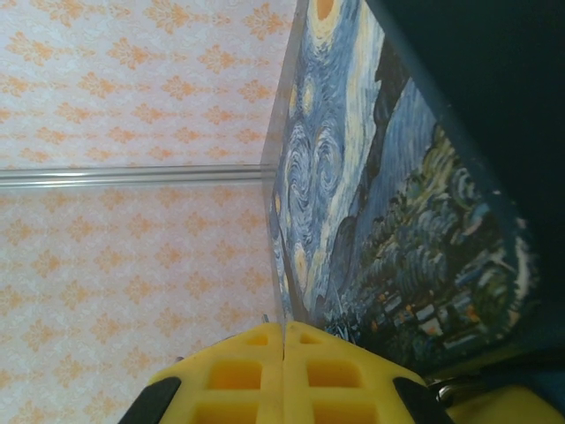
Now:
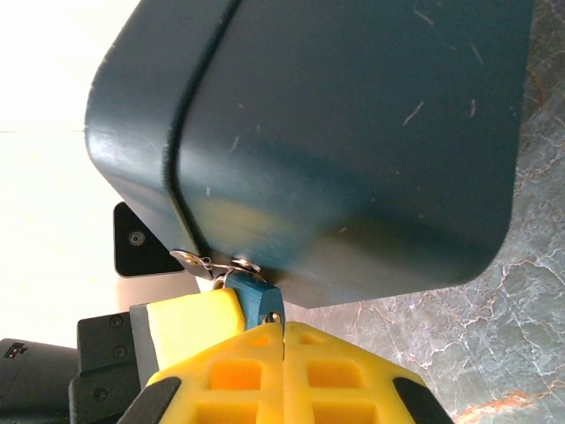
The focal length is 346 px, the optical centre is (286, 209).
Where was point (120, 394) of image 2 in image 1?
out of view
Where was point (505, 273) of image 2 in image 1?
out of view
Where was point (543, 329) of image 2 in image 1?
out of view
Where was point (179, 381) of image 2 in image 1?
on the gripper
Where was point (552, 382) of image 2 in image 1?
out of view
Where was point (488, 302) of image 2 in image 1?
out of view
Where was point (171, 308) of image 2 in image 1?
out of view
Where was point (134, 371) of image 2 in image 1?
out of view
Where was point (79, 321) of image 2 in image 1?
out of view
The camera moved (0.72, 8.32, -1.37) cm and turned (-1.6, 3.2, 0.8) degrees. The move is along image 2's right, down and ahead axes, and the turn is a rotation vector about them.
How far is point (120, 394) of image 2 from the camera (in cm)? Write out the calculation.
Match in image 1: out of view, so can't triangulate
Depth ≈ 15.2 cm
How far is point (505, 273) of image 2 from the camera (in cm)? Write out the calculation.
Match in image 1: out of view, so can't triangulate
Depth ≈ 13.6 cm
